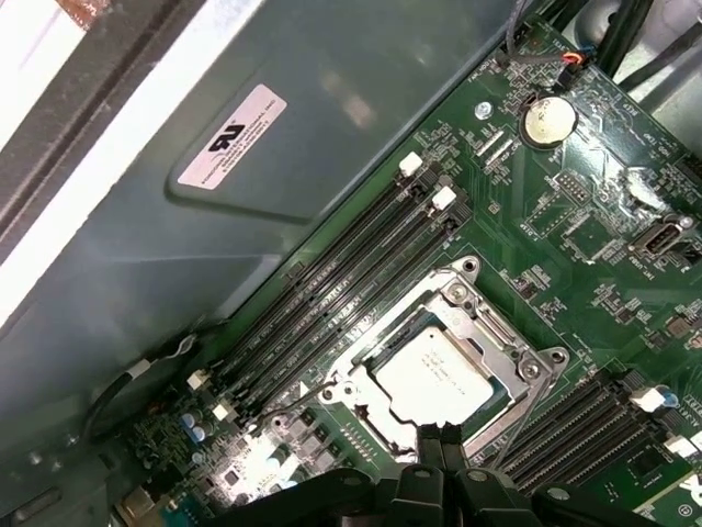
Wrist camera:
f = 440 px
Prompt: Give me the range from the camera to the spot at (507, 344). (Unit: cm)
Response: About 19.1 centimetres.

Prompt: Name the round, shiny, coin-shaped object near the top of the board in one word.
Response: Battery

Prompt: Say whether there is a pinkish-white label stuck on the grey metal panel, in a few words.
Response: Yes, there is one.

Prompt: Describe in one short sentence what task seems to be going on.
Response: A gripper seems to be working on the inside of a computer, near its processor socket.

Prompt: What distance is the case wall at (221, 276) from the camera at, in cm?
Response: About 17.8 centimetres.

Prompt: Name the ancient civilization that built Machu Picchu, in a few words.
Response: The Inca civilization

